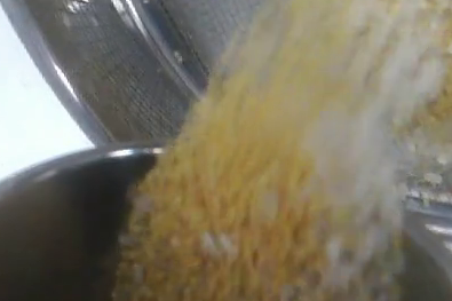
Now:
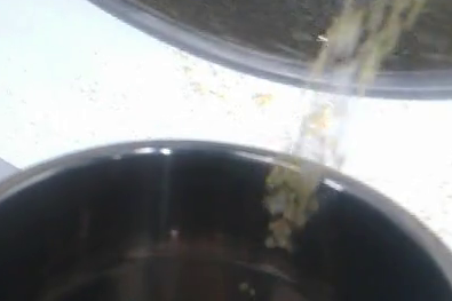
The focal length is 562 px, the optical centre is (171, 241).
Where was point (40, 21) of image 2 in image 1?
[25, 117]
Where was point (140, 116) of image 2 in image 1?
hidden
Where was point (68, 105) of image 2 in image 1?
hidden
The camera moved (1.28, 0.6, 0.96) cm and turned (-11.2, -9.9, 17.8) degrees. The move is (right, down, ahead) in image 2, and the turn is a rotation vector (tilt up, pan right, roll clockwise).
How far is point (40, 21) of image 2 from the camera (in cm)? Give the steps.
In image 1: (25, 117)
Lens distortion: small
Corrected for the turn = (25, 117) rotated by (11.2, 9.9, -17.8) degrees = (70, 42)
Parallax in x = 70 - 40 = 30 px
Pixels from centre = 70 - 171 = -101 px
Depth = (focal length * move right - pixels from centre * move ahead) / parallax = (562 * 1.28 - (-101) * 0.96) / 30 = (719.36 - (-96.96)) / 30 = 816.32 / 30 = 27.2 cm
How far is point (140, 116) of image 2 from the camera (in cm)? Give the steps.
In image 1: hidden, so can't triangulate
Depth ≈ 30.9 cm
